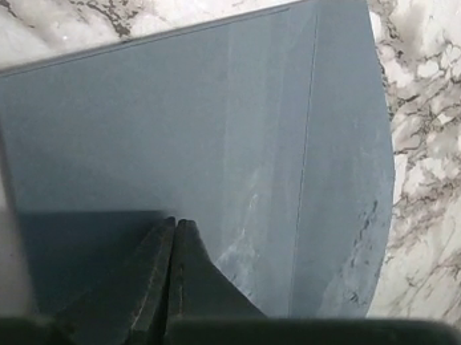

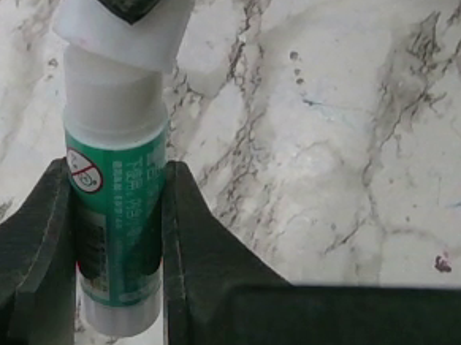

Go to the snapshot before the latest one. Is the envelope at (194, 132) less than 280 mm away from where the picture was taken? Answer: Yes
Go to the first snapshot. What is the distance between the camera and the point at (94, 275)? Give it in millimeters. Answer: About 136 mm
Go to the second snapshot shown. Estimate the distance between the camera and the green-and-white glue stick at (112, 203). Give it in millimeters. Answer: About 119 mm
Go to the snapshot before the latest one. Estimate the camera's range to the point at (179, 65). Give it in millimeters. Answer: About 134 mm
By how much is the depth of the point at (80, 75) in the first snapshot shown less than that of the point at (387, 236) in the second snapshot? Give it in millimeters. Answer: 260 mm
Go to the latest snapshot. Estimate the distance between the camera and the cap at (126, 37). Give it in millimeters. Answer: About 89 mm
